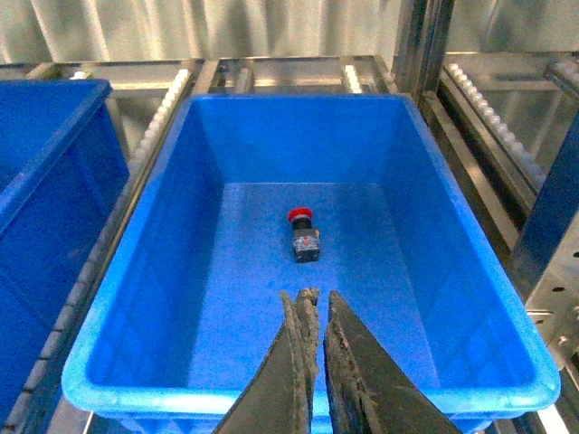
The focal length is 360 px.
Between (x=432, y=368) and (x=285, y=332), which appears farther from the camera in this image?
(x=432, y=368)

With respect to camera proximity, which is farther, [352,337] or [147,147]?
[147,147]

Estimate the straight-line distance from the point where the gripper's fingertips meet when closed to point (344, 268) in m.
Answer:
0.434

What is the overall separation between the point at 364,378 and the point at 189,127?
546mm

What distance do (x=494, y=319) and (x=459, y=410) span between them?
104mm

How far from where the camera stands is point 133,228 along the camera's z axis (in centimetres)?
36.4

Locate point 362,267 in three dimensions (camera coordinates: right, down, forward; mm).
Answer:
(106, 67, 526)

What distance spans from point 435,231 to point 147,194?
0.339 m

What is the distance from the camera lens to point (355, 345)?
2.96 inches

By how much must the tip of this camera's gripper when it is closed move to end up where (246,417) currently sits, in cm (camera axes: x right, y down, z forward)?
(-1.5, 1.0, -4.2)

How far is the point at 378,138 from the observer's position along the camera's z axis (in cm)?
62.0

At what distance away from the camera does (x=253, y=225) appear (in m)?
0.600

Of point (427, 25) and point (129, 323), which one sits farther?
point (427, 25)

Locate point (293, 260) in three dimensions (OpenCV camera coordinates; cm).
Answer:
(0.6, 5.9, 53.9)

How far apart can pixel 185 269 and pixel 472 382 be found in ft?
1.194

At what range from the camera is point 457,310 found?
14.25 inches

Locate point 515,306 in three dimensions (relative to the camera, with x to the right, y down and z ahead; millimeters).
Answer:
(182, 69, 288)

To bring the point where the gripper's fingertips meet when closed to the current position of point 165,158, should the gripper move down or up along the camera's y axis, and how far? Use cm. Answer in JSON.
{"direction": "up", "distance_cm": 10.4}

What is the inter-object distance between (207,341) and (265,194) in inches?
11.82

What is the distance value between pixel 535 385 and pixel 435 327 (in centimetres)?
16.8

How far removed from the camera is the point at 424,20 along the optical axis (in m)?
0.858

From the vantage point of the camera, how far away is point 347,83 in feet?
3.021

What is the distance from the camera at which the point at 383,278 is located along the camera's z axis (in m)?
0.508

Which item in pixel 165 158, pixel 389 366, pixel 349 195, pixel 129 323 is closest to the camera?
pixel 389 366

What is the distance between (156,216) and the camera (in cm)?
40.7

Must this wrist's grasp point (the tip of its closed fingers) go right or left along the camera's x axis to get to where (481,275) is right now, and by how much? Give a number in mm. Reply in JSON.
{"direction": "right", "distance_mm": 166}

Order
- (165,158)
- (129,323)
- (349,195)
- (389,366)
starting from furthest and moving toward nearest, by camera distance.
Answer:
(349,195) → (165,158) → (129,323) → (389,366)
